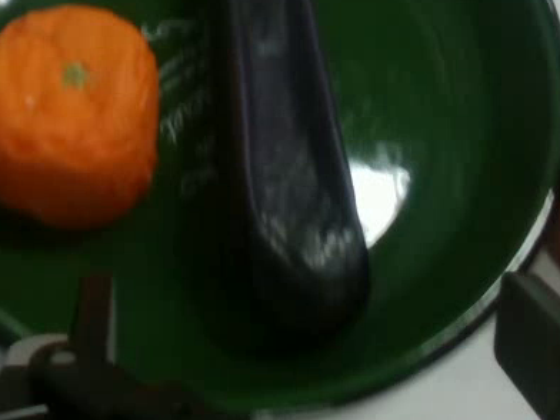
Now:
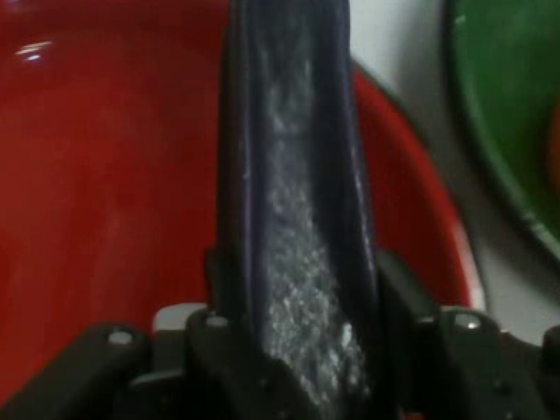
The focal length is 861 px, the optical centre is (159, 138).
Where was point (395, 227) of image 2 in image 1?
out of view
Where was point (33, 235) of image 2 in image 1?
out of view
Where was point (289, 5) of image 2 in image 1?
moved
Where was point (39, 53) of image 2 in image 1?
out of view
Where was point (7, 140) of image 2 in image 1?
out of view
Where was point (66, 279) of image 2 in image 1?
out of view
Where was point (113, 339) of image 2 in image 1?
on the gripper
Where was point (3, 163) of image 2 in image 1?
out of view
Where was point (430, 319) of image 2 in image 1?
on the gripper
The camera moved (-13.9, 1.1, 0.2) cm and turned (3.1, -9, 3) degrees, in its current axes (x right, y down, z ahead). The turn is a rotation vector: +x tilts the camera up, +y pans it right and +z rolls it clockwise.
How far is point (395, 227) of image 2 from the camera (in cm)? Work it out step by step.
Same point in image 1: out of view, so can't triangulate
Depth ≈ 26.7 cm
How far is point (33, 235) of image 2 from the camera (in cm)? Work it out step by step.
Same point in image 1: out of view, so can't triangulate
Depth ≈ 29.9 cm
